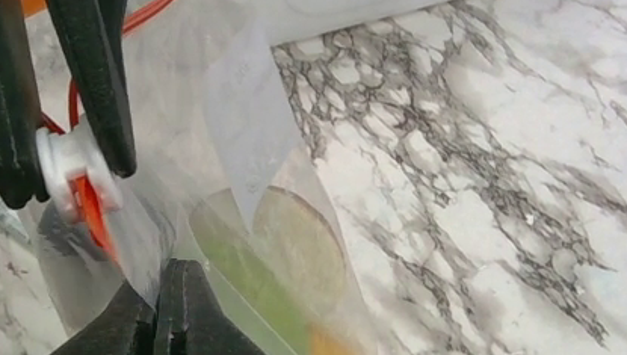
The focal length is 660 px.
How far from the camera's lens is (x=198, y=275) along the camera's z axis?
128mm

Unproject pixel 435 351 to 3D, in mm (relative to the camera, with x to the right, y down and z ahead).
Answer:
(68, 99, 389)

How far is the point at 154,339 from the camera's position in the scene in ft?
0.32

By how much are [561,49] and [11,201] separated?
1.859ft

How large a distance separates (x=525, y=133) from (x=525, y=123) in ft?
0.04

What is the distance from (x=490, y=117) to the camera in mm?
522

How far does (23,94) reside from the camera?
0.09 meters

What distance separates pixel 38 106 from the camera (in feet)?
0.30

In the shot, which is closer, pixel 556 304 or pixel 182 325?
pixel 182 325

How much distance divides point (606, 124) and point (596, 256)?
128 millimetres

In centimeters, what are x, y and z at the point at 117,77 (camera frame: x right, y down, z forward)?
(-2.9, -1.5, 9.4)

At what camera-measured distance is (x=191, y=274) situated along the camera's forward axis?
12.8 cm

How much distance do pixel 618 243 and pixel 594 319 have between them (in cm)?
6.5

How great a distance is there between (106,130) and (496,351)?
1.147ft

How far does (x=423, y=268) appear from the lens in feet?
1.39

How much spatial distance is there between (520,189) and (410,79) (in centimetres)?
12.1

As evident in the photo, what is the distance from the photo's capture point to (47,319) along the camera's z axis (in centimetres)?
35.4

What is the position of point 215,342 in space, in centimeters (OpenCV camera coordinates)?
(-1.4, 2.3, 9.2)

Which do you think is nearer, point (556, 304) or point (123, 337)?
point (123, 337)

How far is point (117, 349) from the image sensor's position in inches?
3.41
